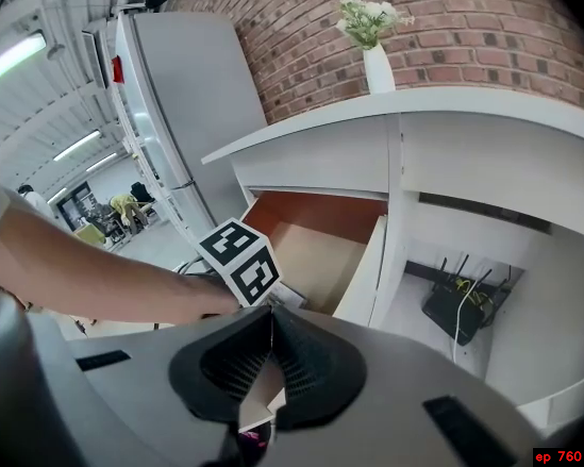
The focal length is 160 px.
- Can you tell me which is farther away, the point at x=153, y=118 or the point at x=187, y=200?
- Looking at the point at x=153, y=118 and the point at x=187, y=200, the one further back is the point at x=187, y=200.
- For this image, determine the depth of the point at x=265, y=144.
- In camera coordinates, the point at x=265, y=144 has a depth of 228 millimeters.
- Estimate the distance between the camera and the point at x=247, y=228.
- The point at x=247, y=228 appears at a camera distance of 194 millimeters.
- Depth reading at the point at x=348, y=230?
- From the viewpoint of this photo, the point at x=348, y=230 is 288 millimeters away.
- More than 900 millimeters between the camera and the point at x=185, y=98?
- no
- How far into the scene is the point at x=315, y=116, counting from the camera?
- Seen from the camera, the point at x=315, y=116 lies at a depth of 104 millimeters.
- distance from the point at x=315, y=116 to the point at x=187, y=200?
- Taking depth into account, the point at x=315, y=116 and the point at x=187, y=200 are 676 millimeters apart.
